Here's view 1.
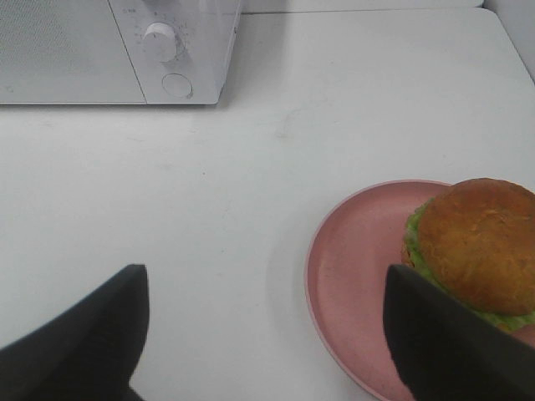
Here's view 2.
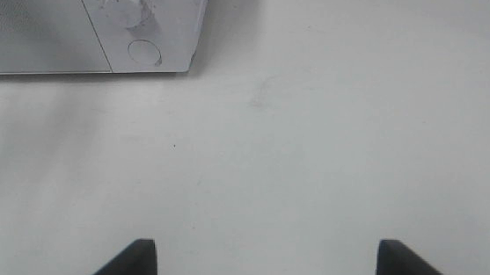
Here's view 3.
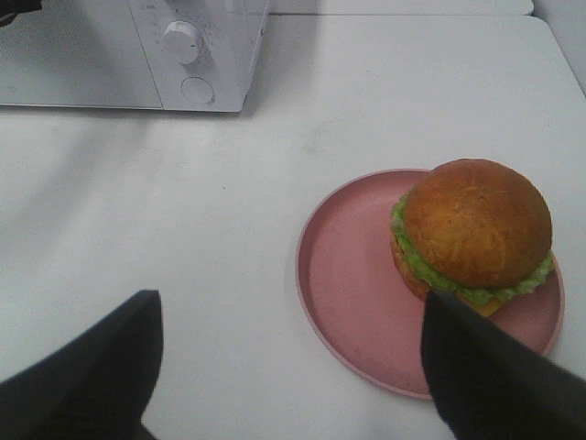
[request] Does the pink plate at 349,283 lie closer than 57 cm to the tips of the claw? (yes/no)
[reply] Yes.
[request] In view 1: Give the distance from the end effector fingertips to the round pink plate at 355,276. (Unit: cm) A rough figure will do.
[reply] 27
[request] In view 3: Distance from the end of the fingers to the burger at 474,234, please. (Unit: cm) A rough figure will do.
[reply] 22
